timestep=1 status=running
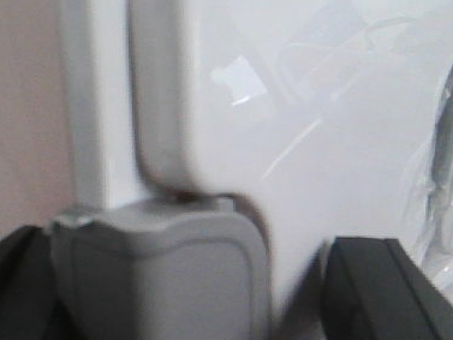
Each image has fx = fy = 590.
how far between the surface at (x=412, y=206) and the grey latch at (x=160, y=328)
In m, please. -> 0.099
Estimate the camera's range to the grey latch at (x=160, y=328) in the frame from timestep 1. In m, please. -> 0.085
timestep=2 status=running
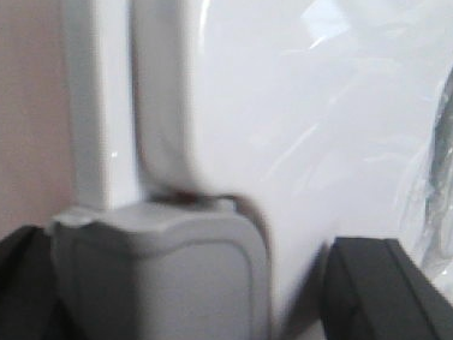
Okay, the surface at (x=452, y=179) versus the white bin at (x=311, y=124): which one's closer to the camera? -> white bin at (x=311, y=124)
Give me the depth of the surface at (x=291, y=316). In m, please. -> 0.113
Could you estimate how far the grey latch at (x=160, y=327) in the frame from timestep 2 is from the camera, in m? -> 0.084
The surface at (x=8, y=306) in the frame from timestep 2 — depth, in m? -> 0.085
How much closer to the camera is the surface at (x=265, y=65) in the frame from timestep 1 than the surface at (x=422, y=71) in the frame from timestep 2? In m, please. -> 0.051
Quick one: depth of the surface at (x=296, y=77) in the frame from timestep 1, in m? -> 0.101
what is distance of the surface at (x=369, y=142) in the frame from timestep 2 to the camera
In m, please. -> 0.132
